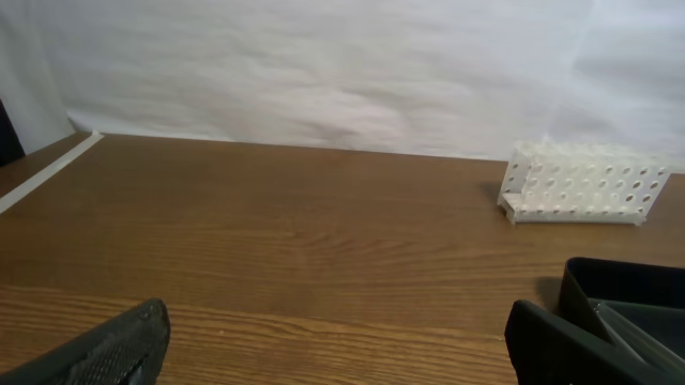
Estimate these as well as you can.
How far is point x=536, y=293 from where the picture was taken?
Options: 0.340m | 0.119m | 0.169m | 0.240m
0.340m
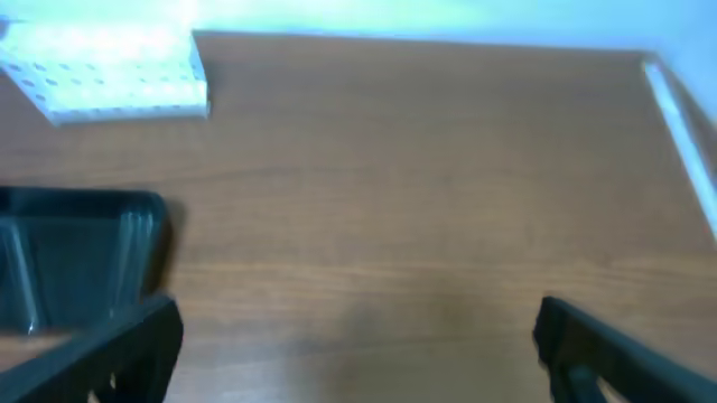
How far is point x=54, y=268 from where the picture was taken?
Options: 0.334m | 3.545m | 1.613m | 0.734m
0.334m
